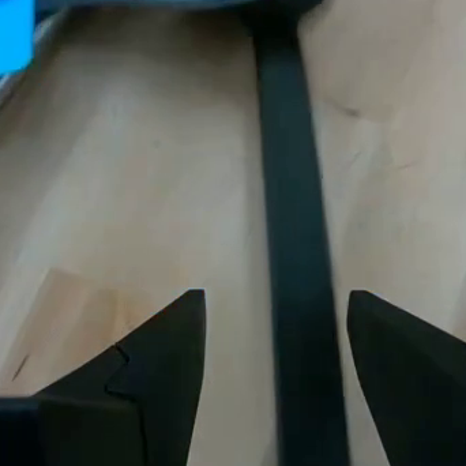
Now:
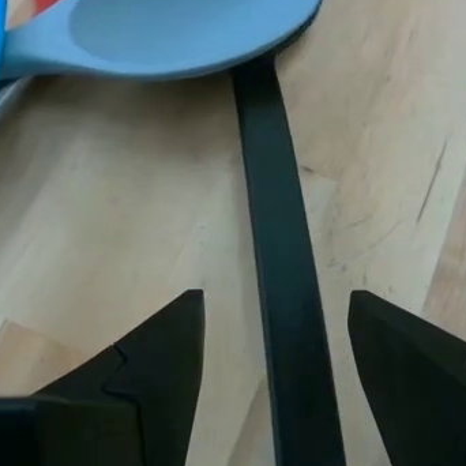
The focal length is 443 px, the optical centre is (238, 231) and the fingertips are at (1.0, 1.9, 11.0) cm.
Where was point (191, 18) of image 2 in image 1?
out of view
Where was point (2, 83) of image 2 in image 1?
[42, 16]
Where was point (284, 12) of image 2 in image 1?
out of view
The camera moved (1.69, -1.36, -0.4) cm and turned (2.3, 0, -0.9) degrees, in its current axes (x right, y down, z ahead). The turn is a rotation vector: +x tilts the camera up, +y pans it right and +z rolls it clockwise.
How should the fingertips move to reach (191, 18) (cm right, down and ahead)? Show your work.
In image 1: out of view, so can't triangulate
Estimated depth ≈ 14.7 cm
Right of the camera = (x − centre x) × depth / focal length = (191 − 238) × 14.7 / 443 = -1.6 cm
Down from the camera = (y − centre y) × depth / focal length = (18 − 231) × 14.7 / 443 = -7.1 cm
Offset = (right, down, depth) − fingertips = (-1.6, -7.1, 14.7) − (1.0, 1.9, 11.0) = (-2.6, -9.0, 3.7) cm
Would the fingertips close on that exact spot? no
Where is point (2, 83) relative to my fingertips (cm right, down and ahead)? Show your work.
In image 1: (42, 16)
Lens distortion: small
Without the rotation = (42, 16) rotated by (-2.3, 0, 0.9) degrees = (49, 35)
Parallax in y = 35 − 83 = -48 px
Pixels from centre = 35 − 231 = -196 px
Depth = (focal length × move down − pixels from centre × move ahead) / parallax = (443 × (-1.36) − (-196) × (-0.4)) / (-48) = (-602.48 − 78.4) / (-48) = -680.88 / (-48) = 14.2 cm
Right of the camera = (x − centre x) × depth / focal length = (2 − 238) × 14.2 / 443 = -7.6 cm
Down from the camera = (y − centre y) × depth / focal length = (83 − 231) × 14.2 / 443 = -4.7 cm
Offset = (right, down, depth) − fingertips = (-7.6, -4.7, 14.2) − (1.0, 1.9, 11.0) = (-8.6, -6.6, 3.2) cm
Would the fingertips close on that exact spot? no
